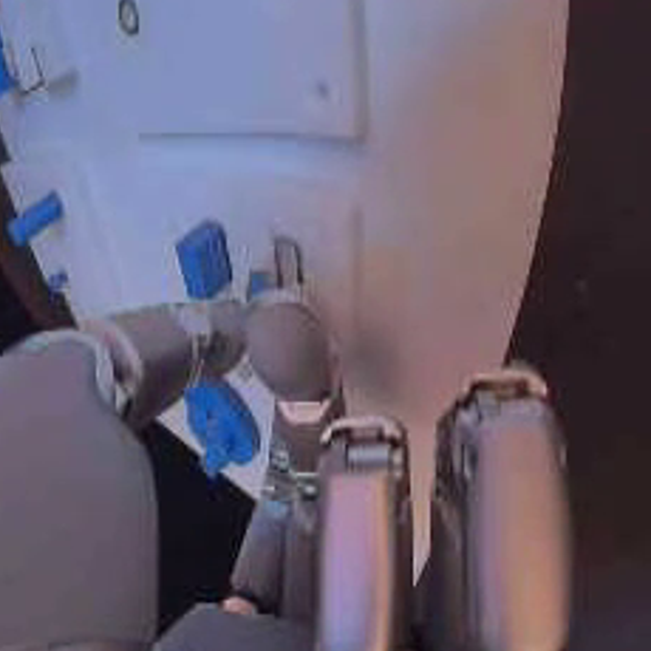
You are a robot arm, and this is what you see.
So which is further, the spot at pixel (499, 230) or the spot at pixel (12, 100)?

The spot at pixel (12, 100).

